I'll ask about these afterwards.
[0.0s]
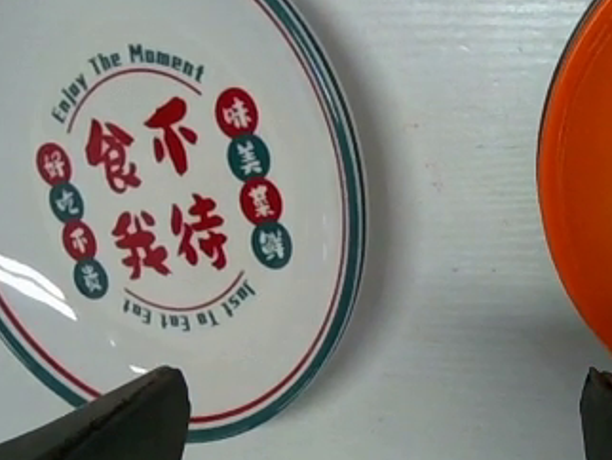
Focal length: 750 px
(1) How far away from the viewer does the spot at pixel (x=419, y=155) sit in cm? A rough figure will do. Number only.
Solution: 26
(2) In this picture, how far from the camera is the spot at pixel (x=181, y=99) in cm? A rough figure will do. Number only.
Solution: 29
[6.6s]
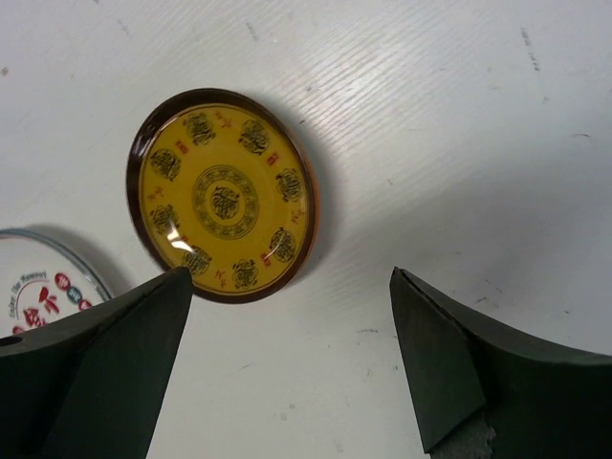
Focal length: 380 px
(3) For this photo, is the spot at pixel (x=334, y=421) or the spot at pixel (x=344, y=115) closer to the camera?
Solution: spot at pixel (x=344, y=115)
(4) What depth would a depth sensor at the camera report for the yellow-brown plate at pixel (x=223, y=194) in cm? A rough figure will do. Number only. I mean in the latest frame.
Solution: 27
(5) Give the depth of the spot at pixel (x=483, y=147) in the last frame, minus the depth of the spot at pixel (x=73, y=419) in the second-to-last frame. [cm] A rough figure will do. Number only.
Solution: 11
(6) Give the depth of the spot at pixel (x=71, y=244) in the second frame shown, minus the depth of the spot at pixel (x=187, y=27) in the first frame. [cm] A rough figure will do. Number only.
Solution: 6
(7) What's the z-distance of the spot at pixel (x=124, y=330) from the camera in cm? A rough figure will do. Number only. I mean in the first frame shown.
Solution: 33
